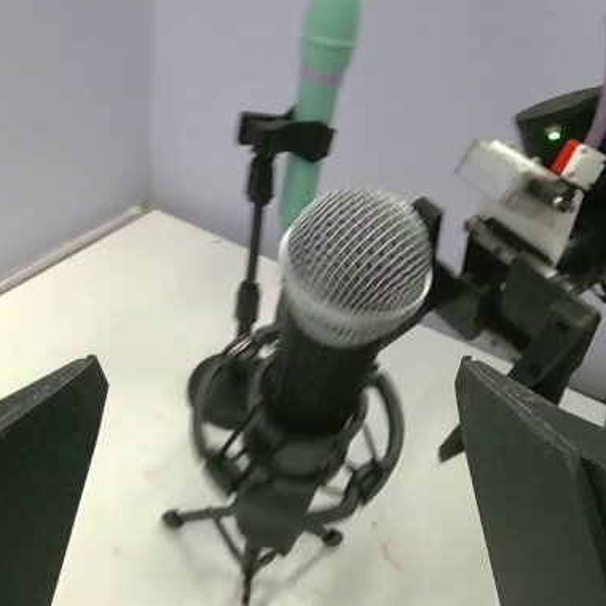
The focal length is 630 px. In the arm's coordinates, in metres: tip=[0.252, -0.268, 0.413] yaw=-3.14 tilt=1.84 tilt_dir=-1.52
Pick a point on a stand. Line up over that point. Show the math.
Stand: pixel (271, 133)
Where the gripper would land: below the picture
Error right in the picture: about -0.011 m
Error up in the picture: about 0.371 m
Picture right, in the arm's axes = (cos(yaw), sin(yaw)) = (cos(-3.14), sin(-3.14)) = (-1.000, -0.002)
Picture up, in the arm's axes = (-sin(yaw), cos(yaw)) = (0.002, -1.000)
Move = error right * picture right + error up * picture up = -0.011 * (-1.000, -0.002) + 0.371 * (0.002, -1.000) = (0.012, -0.371) m
Target = tip + move = (0.252, -0.268) + (0.012, -0.371) = (0.264, -0.639) m
Length of the move = sqrt(0.012^2 + (-0.371)^2) = 0.371 m
Already lined up (within 0.02 m)? 0.371 >= 0.02, so no
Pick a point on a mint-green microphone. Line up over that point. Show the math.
Mint-green microphone: pixel (335, 5)
Where the gripper would land: below the picture
Error right in the picture: about 0.025 m
Error up in the picture: about 0.401 m
Picture right, in the arm's axes = (cos(yaw), sin(yaw)) = (cos(-3.14), sin(-3.14)) = (-1.000, -0.002)
Picture up, in the arm's axes = (-sin(yaw), cos(yaw)) = (0.002, -1.000)
Move = error right * picture right + error up * picture up = 0.025 * (-1.000, -0.002) + 0.401 * (0.002, -1.000) = (-0.024, -0.401) m
Target = tip + move = (0.252, -0.268) + (-0.024, -0.401) = (0.228, -0.669) m
Length of the move = sqrt((-0.024)^2 + (-0.401)^2) = 0.402 m
Already lined up (within 0.02 m)? 0.402 >= 0.02, so no
